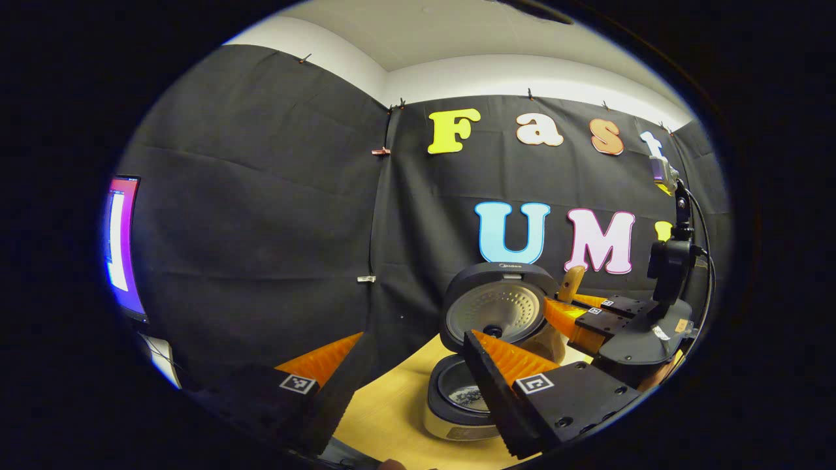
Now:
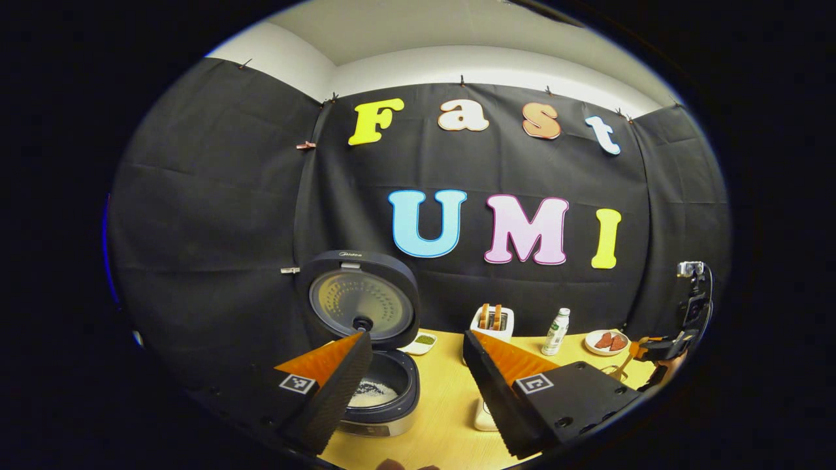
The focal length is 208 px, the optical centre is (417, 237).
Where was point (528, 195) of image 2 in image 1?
[602, 209]
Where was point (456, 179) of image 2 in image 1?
[540, 192]
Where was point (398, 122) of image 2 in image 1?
[476, 133]
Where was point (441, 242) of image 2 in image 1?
[526, 253]
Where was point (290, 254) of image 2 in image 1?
[367, 262]
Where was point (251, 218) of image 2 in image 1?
[329, 223]
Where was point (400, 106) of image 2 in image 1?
[476, 116]
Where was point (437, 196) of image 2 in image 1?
[523, 208]
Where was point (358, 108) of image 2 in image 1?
[432, 116]
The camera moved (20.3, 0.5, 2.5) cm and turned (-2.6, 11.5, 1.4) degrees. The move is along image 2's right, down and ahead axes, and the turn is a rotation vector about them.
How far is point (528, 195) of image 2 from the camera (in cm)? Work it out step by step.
In image 1: (602, 209)
Lens distortion: too large to triangulate
Depth ≈ 75.8 cm
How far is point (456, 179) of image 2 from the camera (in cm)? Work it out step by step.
In image 1: (540, 192)
Lens distortion: too large to triangulate
Depth ≈ 83.8 cm
